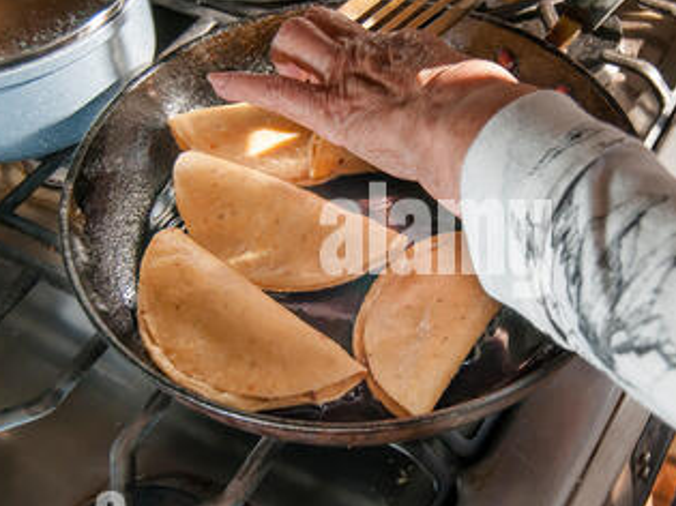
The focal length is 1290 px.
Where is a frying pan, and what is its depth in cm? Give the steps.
Position in the image: (147, 170)
Edge pixels: (74, 166), (563, 354)
Span in pixels = √((563 − 74)² + (354 − 166)²) = 524 px
Physical span ≈ 30.7 cm
Distance from the camera = focal length × physical span / span in pixels = 1290 × 30.7 / 524 = 75.6 cm
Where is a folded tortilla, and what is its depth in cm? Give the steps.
Position in the image: (277, 228)
Edge pixels: (174, 189), (385, 264)
Span in pixels = √((385 − 174)² + (264 − 189)²) = 224 px
Physical span ≈ 13.5 cm
Distance from the camera = focal length × physical span / span in pixels = 1290 × 13.5 / 224 = 77.7 cm
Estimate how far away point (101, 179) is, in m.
0.761
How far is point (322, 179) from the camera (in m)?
0.812
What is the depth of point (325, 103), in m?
0.750
